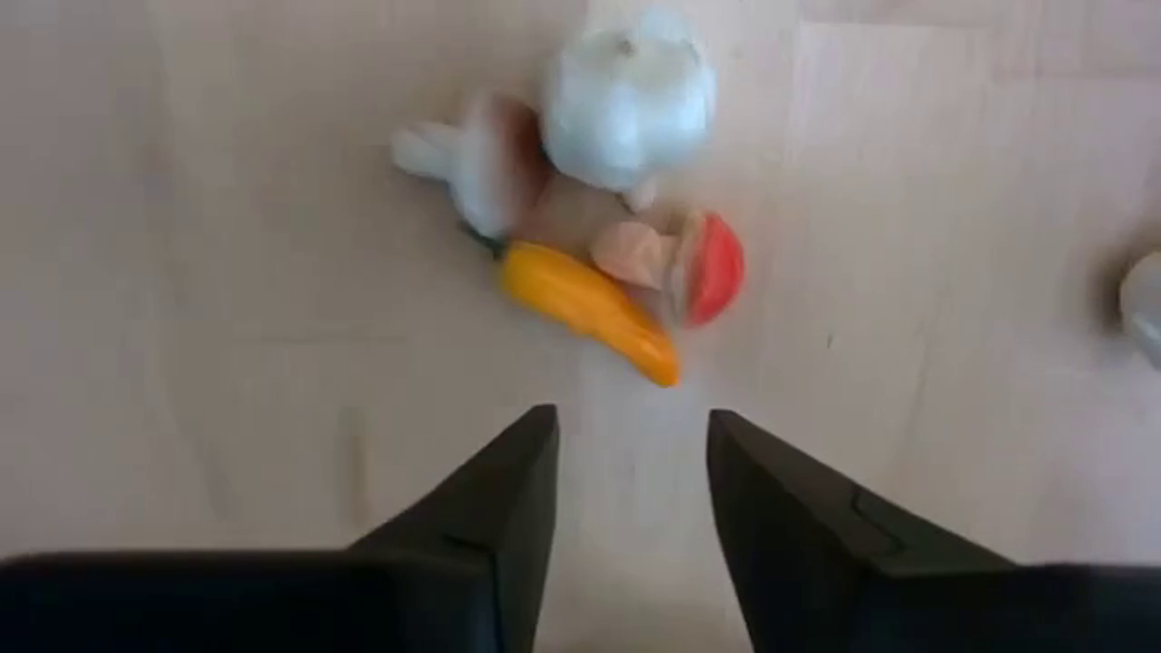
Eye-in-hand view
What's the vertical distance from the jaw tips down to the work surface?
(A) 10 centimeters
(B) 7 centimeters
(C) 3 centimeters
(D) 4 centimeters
(D)
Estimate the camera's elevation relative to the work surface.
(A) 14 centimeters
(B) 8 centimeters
(A)
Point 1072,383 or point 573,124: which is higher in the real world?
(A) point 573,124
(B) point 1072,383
(A)
